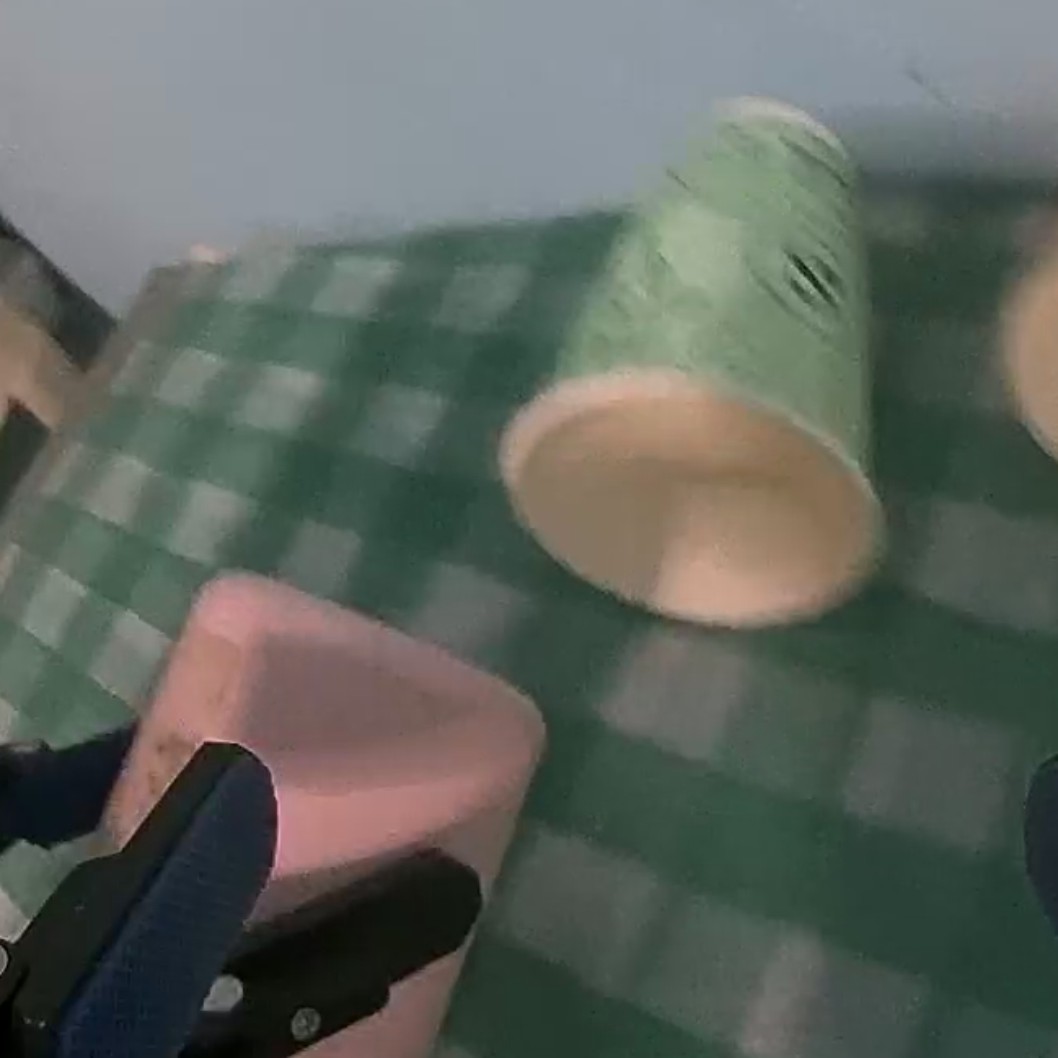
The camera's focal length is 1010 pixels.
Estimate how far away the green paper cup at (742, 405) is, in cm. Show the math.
True span ≈ 12.0 cm
Edge pixels: (629, 601), (857, 209)
Span in the image = √((857 - 629)² + (601 - 209)²) = 453 px
Distance = focal length × true span / span in the image = 1010 × 12.0 / 453 = 26.8 cm
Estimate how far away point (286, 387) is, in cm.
38.3
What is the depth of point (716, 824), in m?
0.229
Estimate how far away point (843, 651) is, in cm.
24.3
